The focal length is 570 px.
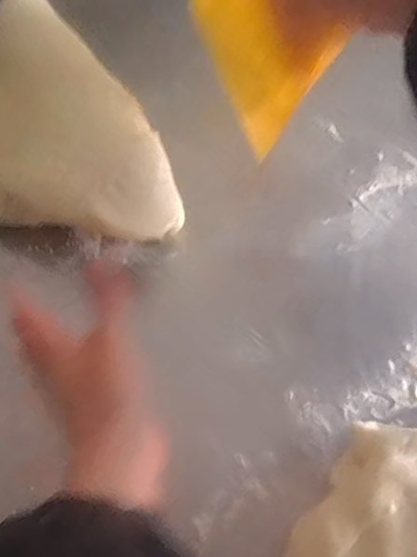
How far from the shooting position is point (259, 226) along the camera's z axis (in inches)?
17.71

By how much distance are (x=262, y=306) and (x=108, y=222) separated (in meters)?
0.12

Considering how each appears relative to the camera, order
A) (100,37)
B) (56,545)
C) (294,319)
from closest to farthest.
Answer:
(56,545)
(294,319)
(100,37)

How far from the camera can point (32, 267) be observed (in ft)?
1.38

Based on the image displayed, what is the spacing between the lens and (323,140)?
497 mm

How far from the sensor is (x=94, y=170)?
39.1cm

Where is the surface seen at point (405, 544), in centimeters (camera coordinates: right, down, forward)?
(10.1, 13.6, 28.7)

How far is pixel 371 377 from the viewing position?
0.39m

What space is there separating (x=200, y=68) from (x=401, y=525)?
1.328ft

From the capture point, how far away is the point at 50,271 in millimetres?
421

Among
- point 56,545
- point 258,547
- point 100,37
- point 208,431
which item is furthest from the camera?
point 100,37

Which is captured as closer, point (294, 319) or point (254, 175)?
point (294, 319)

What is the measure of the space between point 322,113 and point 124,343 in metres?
0.26

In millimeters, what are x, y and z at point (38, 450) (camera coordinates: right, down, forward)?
(-111, 113, 355)

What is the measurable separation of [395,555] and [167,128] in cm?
36.3

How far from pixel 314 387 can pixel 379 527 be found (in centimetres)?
10.7

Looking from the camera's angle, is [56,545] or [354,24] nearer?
[56,545]

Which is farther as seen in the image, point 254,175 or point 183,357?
point 254,175

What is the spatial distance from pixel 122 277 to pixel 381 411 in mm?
203

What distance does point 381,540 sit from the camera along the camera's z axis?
0.29 meters

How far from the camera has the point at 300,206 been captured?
1.515 feet

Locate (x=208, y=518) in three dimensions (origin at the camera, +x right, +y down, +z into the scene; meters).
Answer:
(0.001, 0.148, 0.337)

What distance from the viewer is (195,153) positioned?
47.9 cm
